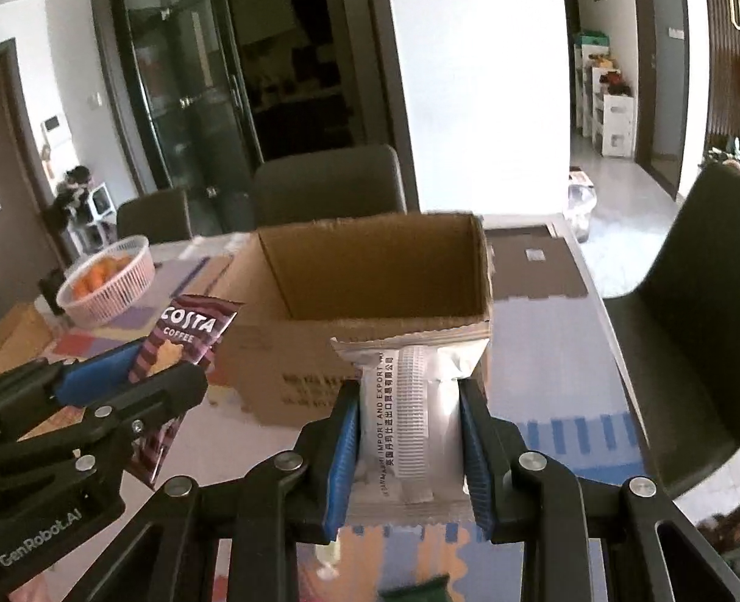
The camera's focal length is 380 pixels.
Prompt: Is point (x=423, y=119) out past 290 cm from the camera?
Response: no

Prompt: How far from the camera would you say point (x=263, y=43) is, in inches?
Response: about 116.1 in

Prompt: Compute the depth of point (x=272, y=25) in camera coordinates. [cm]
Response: about 275.0 cm

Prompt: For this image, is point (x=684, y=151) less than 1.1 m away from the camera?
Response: no

